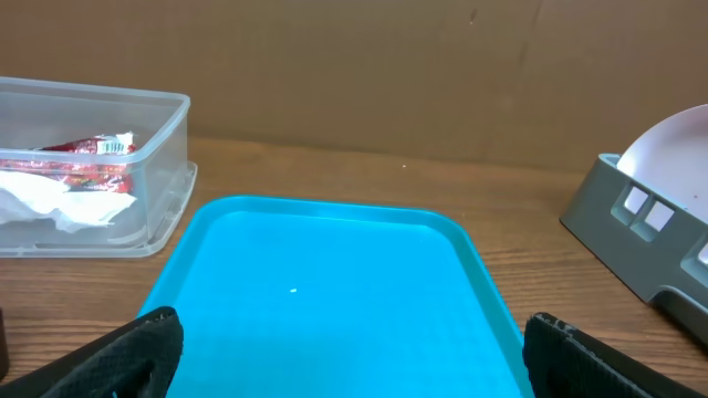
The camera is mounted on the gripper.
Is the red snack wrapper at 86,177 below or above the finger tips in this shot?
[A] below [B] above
B

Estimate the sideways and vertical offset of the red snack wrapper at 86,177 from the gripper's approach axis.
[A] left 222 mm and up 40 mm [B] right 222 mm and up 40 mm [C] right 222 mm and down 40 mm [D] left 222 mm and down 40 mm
D

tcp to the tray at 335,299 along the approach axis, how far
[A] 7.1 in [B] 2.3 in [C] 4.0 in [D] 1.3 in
A

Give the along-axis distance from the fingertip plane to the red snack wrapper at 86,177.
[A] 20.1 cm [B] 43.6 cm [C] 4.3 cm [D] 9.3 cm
A

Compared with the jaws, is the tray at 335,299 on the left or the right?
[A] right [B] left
B

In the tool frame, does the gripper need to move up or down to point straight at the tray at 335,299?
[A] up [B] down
B

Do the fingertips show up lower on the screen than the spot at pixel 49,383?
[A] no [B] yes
A

